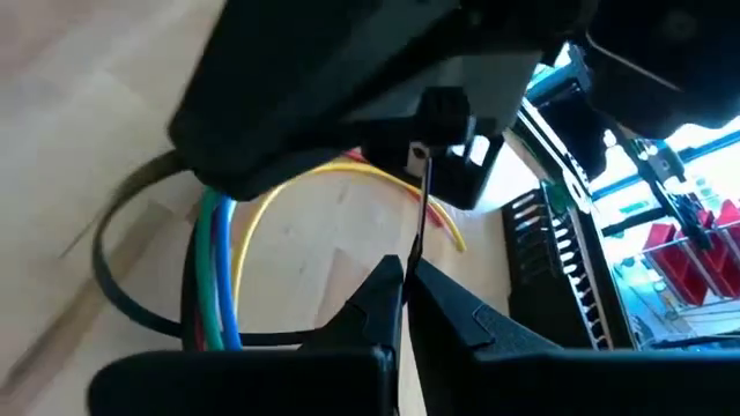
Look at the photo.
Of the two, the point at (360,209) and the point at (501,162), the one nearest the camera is the point at (360,209).
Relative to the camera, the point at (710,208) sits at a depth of 268.1 centimeters.
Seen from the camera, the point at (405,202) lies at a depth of 27.1 centimeters.
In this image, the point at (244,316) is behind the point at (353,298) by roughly 7.5 centimeters.
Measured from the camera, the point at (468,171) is 14.7 centimeters away.
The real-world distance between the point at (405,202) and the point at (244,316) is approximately 15.0 centimeters.
